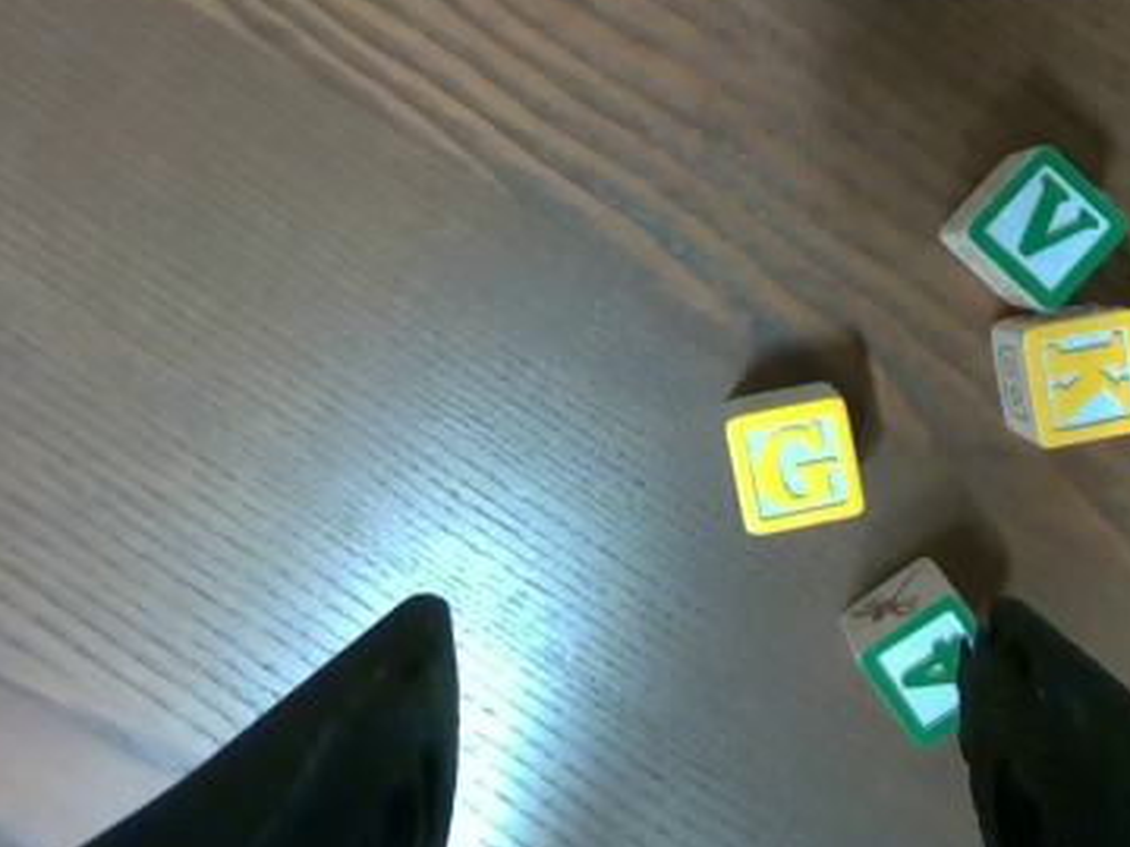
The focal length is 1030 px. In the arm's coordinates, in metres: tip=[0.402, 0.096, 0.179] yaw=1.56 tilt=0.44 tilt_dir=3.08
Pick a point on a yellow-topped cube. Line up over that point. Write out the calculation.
Yellow-topped cube: at (791, 436)
Where the gripper would land: (681, 407)
Error right in the picture ≈ 0.026 m
Error up in the picture ≈ -0.004 m
Picture right, in the arm's axes = (cos(yaw), sin(yaw)) = (cos(1.56), sin(1.56)) = (0.011, 1.000)
Picture up, in the arm's axes = (-sin(yaw), cos(yaw)) = (-1.000, 0.011)
Move = error right × picture right + error up × picture up = 0.026 × (0.011, 1.000) + (-0.004) × (-1.000, 0.011) = (0.004, 0.026) m
Goal = tip + move = (0.402, 0.096) + (0.004, 0.026) = (0.406, 0.122) m
Length of the move = √(0.004² + 0.026²) = 0.026 m
Lined up to begin with (within 0.02 m)? 0.026 ≥ 0.02, so no
